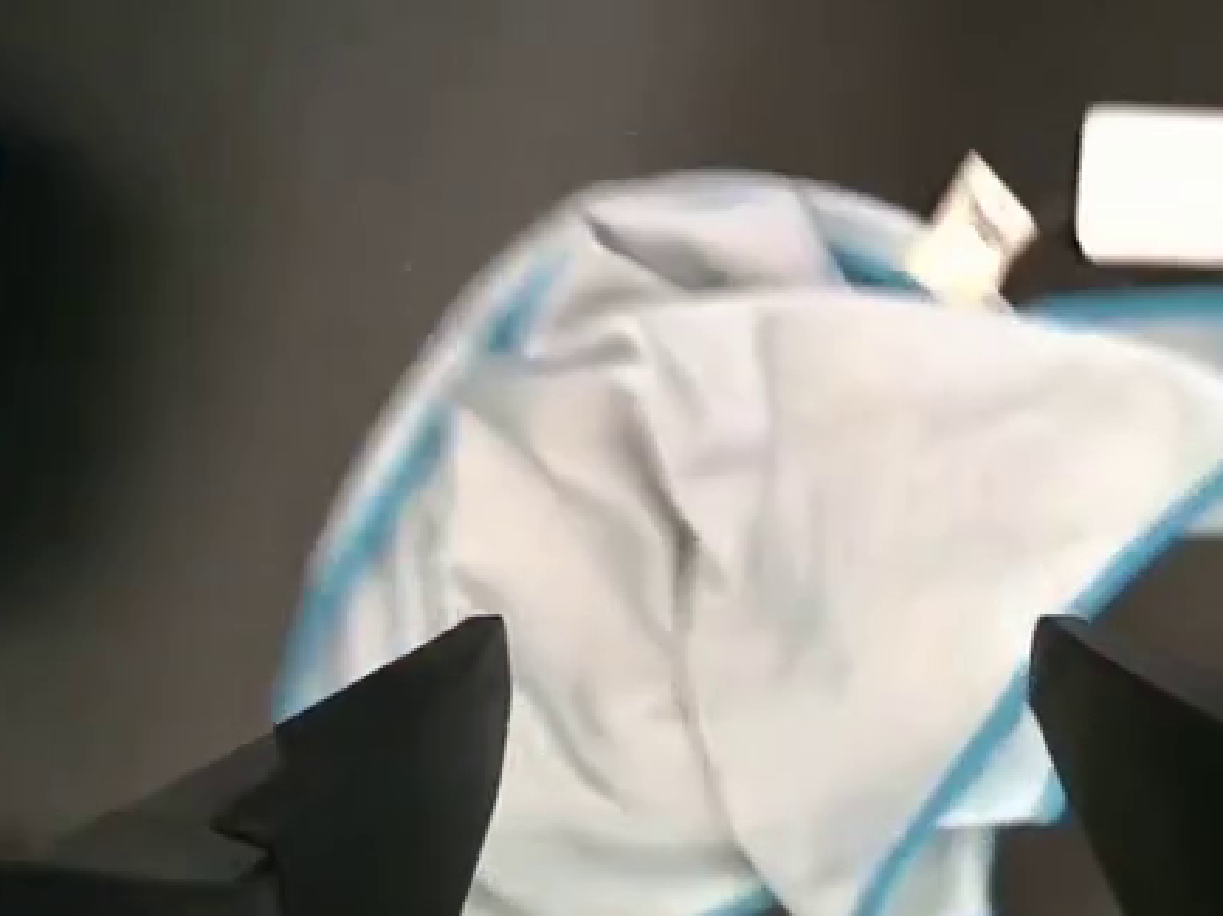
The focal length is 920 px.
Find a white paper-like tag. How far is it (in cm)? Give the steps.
Location: (973, 240)
Endpoints: (937, 213), (1010, 260)
Apparent size = sqrt((1010 - 937)**2 + (260 - 213)**2) = 87 px
True size ~ 2.4 cm
Distance = focal length * true size / apparent size = 920 * 2.4 / 87 = 25.4 cm
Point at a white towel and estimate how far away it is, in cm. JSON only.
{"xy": [767, 474], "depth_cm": 21.4}
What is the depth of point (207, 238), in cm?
23.0
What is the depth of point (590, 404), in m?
0.203
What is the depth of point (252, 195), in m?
0.229
